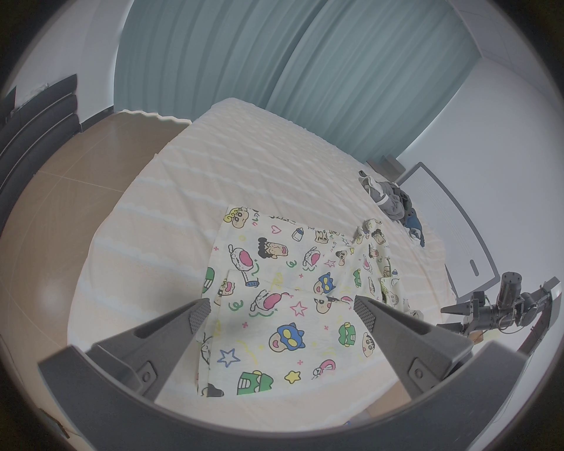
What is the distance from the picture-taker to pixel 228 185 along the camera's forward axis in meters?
0.33

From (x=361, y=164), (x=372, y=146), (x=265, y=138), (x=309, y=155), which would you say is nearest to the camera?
(x=265, y=138)

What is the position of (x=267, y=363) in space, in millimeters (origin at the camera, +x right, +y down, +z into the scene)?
(-17, 176, 151)

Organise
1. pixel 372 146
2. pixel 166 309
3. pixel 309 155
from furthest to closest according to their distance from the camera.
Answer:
pixel 372 146, pixel 309 155, pixel 166 309

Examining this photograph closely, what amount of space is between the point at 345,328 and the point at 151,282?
31.9 cm

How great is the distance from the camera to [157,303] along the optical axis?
149 mm

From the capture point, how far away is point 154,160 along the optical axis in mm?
278

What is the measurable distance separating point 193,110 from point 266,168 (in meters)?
1.33

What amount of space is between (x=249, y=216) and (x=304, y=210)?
0.532 ft

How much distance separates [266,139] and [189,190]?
43.6 cm

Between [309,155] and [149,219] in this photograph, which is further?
[309,155]

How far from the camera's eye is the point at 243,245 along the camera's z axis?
260mm

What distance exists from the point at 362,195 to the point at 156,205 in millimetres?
770

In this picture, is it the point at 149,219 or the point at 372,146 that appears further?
the point at 372,146

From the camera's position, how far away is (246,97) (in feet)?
3.41

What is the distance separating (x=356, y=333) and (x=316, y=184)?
1.503 feet

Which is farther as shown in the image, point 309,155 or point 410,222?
point 410,222

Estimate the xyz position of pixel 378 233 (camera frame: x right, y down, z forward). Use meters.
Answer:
(0.332, 0.029, 0.466)

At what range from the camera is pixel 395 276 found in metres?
0.37

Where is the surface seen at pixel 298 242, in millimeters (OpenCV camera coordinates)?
(36, 38, 320)

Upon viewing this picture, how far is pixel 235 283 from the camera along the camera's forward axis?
20.4cm

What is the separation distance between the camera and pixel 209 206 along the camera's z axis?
27.6cm

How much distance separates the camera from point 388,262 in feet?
1.29
